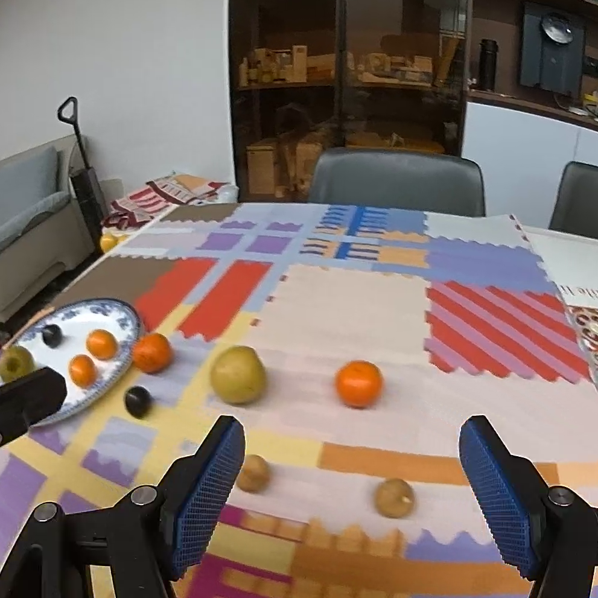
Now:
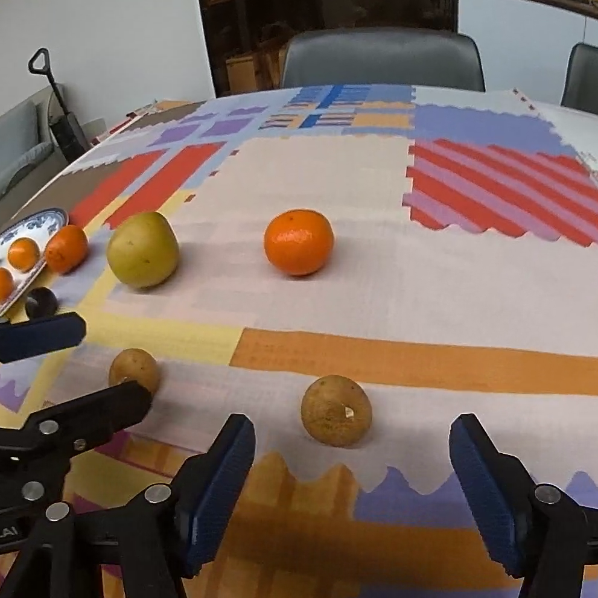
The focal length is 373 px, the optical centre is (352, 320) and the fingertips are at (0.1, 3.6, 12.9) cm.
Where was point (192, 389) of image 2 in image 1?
[293, 483]
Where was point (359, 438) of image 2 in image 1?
[407, 513]
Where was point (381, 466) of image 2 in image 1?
[418, 528]
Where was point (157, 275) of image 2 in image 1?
[250, 396]
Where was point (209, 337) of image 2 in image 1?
[299, 447]
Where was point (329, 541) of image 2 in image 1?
[391, 572]
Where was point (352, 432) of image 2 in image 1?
[403, 510]
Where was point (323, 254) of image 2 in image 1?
[375, 393]
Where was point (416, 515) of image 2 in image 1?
[439, 556]
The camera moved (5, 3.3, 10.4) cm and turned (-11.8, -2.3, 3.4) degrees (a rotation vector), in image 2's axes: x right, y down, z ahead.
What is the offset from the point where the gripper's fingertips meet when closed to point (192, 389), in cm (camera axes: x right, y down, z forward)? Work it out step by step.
In image 1: (293, 483)
Lens distortion: large, but it mostly cancels out here
Without the rotation = (293, 483) rotated by (11.8, 2.3, -3.4) degrees = (318, 400)
Disparity in x = 318 - 192 = 126 px
Pixels from centre = 318 - 352 = -34 px
Depth = (focal length * move right - pixels from centre * move ahead) / disparity = (373 * 5 - (-34) * 10.4) / 126 = (1865 - (-353.6)) / 126 = 2218.6 / 126 = 17.6 cm
Right of the camera ~ -8.1 cm
Down from the camera ~ 3.5 cm
Offset = (right, down, depth) - fingertips = (-8.1, 3.5, 17.6) - (0.1, 3.6, 12.9) = (-8.2, -0.1, 4.7) cm
Between the fingers? no
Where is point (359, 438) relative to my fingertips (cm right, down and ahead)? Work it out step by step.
In image 1: (407, 513)
Lens distortion: too large to triangulate
Estimated depth ~ 13.7 cm
Right of the camera ~ 0.3 cm
Down from the camera ~ 4.5 cm
Offset = (right, down, depth) - fingertips = (0.3, 4.5, 13.7) - (0.1, 3.6, 12.9) = (0.2, 0.9, 0.8) cm
Between the fingers? maybe
